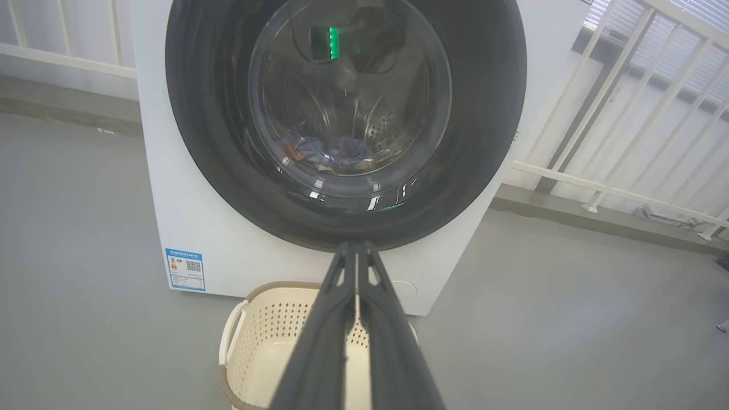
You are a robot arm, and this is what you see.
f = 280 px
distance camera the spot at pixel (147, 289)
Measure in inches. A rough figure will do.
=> Close to 23 in.
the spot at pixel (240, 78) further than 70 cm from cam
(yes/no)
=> no
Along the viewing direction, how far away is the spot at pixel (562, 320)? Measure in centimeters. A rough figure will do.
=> About 84 cm.
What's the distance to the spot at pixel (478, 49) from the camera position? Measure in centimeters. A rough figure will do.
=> 35 cm or so.
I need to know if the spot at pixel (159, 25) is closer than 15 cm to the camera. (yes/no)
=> no
